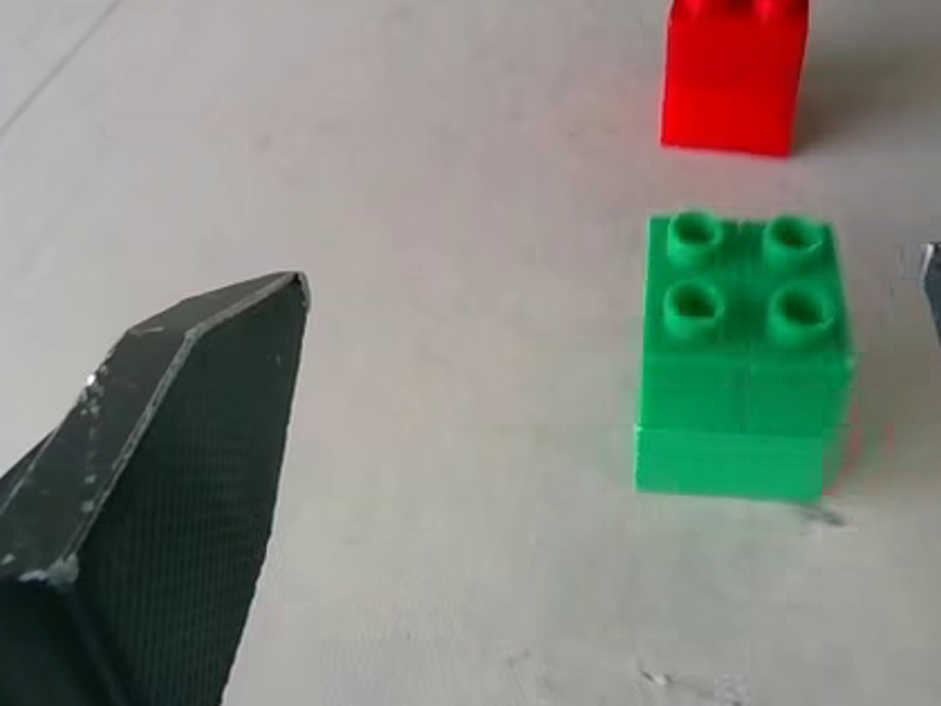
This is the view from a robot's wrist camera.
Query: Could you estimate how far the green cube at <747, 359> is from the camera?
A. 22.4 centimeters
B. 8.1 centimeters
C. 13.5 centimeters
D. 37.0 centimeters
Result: C.
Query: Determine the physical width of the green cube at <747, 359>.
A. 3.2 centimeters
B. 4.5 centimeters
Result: A.
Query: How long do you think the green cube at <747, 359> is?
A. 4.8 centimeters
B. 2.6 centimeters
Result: A.
